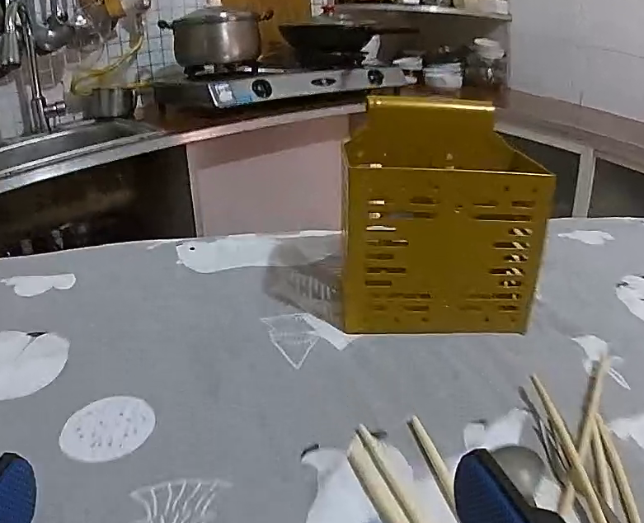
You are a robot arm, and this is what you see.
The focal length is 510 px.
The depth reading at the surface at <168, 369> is 34 centimetres.
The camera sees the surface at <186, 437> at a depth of 28 centimetres.
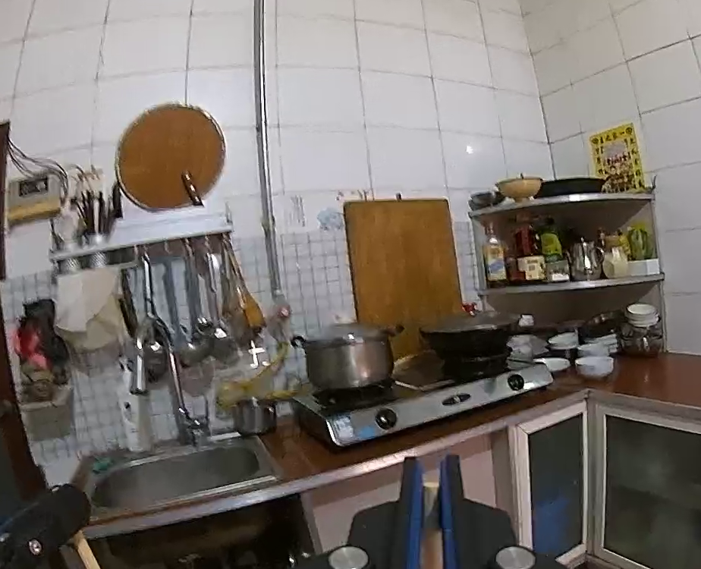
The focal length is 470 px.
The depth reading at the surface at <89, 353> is 132 centimetres.
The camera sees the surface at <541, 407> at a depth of 120 centimetres.
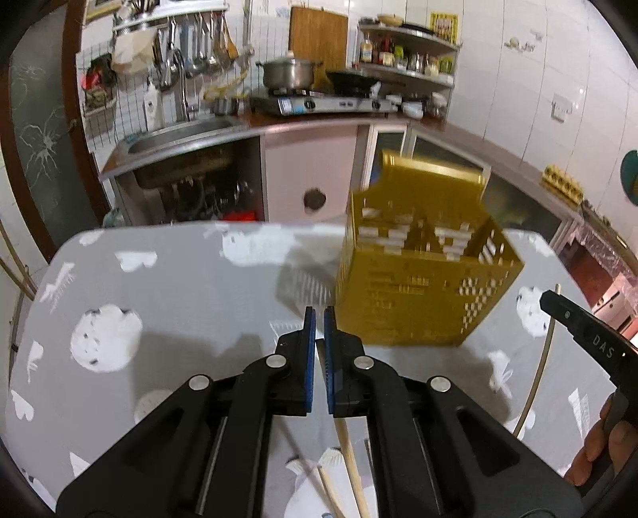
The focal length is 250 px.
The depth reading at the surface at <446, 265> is 15 centimetres.
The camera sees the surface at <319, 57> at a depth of 119 centimetres.
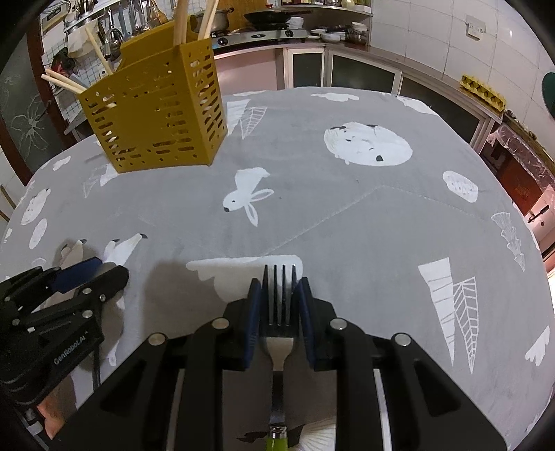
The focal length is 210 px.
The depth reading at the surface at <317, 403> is 9 centimetres.
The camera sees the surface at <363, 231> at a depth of 16 centimetres.
